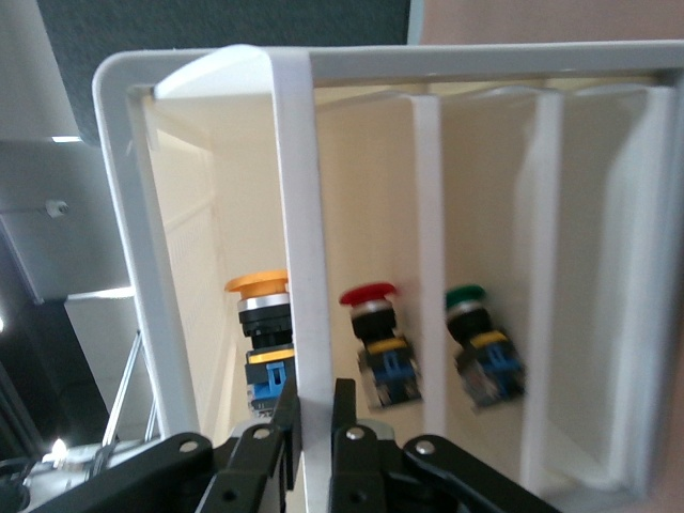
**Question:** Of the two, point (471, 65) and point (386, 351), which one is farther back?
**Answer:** point (386, 351)

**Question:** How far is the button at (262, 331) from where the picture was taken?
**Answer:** 271 mm

